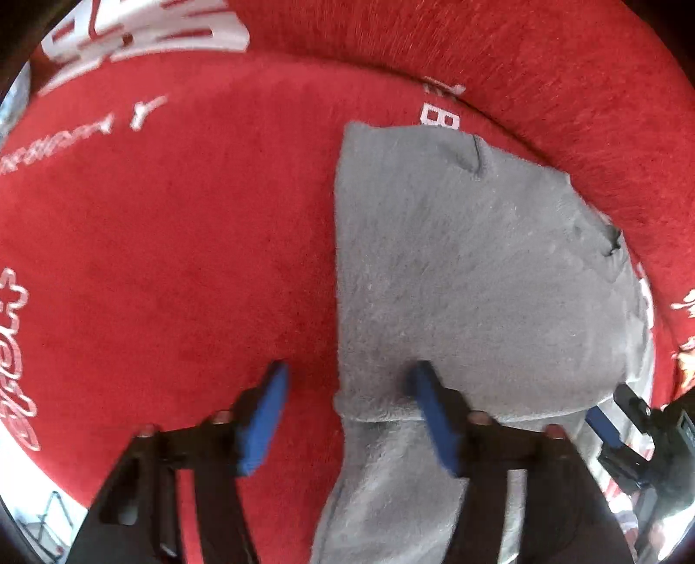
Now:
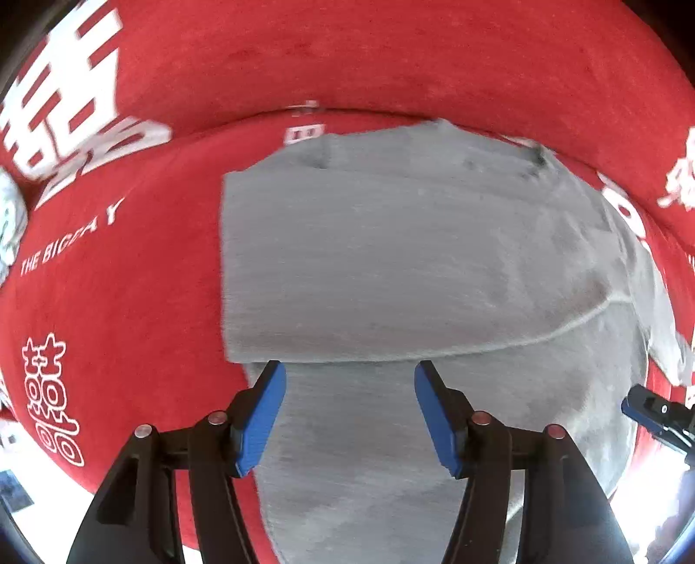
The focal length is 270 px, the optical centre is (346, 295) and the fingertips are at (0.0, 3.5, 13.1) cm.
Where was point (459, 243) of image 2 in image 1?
[565, 309]
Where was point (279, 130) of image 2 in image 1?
[411, 100]
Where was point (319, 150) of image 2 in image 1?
[472, 152]
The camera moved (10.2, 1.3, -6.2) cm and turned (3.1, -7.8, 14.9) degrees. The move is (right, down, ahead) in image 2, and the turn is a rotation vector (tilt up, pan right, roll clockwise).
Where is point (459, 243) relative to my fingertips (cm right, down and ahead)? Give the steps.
Same point in image 1: (565, 309)
Lens distortion: too large to triangulate
Estimated depth ≈ 19.5 cm
Right of the camera ≈ 8.8 cm
Down from the camera ≈ -4.0 cm
From the fingertips = (right, down, depth) - fingertips = (8.8, -4.0, 19.5) - (0.0, 3.5, 13.1) = (8.8, -7.5, 6.4) cm
Is that point where the fingertips would close? no
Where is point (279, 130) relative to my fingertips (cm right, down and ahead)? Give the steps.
Same point in image 1: (411, 100)
Lens distortion: too large to triangulate
Estimated depth ≈ 22.9 cm
Right of the camera ≈ -6.8 cm
Down from the camera ≈ -16.7 cm
From the fingertips = (right, down, depth) - fingertips = (-6.8, -16.7, 22.9) - (0.0, 3.5, 13.1) = (-6.8, -20.2, 9.8) cm
Is that point where the fingertips would close? no
